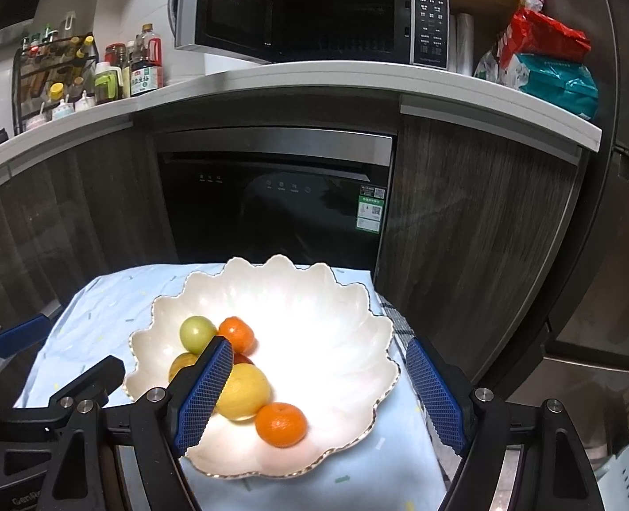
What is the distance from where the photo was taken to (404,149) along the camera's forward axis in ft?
1.270

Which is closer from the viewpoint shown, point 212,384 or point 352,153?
point 212,384

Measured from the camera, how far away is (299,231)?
0.548 metres

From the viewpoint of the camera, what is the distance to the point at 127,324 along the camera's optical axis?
335mm

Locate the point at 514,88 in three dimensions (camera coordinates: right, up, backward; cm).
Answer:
(34.5, 29.6, -31.3)

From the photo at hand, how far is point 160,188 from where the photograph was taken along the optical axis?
652mm

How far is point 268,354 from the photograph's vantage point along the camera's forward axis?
310mm

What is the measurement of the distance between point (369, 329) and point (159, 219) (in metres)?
0.697

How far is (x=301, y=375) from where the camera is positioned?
287 millimetres

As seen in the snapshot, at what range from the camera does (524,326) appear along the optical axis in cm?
42.7

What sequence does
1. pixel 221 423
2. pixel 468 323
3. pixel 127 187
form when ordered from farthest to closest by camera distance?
pixel 127 187
pixel 468 323
pixel 221 423

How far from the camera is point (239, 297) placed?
35.6cm

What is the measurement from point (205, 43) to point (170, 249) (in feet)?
2.029

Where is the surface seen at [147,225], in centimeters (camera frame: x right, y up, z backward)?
(-48.1, 9.1, -67.8)

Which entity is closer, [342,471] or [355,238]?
[342,471]

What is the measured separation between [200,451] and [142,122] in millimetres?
732

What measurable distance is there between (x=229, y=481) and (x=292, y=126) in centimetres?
50.8
